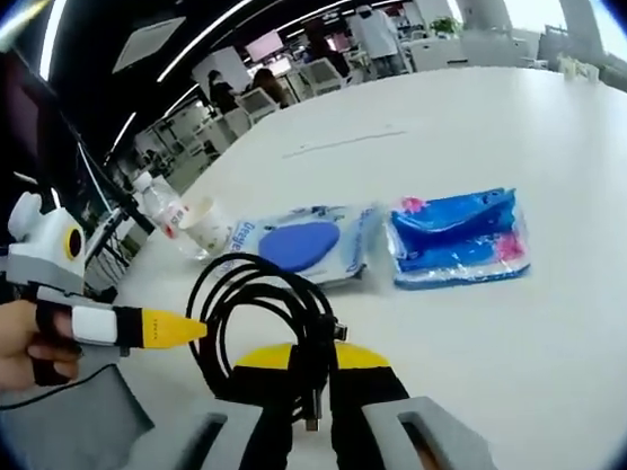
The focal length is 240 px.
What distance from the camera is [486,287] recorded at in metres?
0.155

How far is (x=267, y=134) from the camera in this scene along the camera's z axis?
787 millimetres

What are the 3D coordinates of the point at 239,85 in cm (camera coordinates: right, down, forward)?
(-172.9, -355.6, 461.8)

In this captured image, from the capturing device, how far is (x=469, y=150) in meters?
0.278

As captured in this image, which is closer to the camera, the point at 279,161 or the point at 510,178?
the point at 510,178

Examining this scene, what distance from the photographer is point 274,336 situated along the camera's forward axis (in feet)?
0.704

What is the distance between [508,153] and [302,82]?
379.5cm

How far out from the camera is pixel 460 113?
36.5cm

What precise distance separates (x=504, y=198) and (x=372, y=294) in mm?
149

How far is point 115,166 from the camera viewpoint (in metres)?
4.224

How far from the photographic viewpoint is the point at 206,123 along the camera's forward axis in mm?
3806

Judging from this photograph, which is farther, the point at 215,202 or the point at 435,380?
the point at 215,202

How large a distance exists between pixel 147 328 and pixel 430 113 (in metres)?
0.554

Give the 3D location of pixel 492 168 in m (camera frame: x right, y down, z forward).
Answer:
(0.232, -0.088, 0.236)

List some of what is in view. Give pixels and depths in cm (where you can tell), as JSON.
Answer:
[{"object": "clear plastic water bottle", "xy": [159, 205]}, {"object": "smooth white round table", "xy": [571, 304]}, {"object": "paper cup", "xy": [209, 224], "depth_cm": 30.2}, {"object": "crinkled blue packet", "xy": [457, 236], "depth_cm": 18.5}]

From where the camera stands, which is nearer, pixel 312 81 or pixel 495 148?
pixel 495 148

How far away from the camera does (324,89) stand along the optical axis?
241.9 cm

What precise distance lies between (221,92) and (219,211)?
11.230 ft
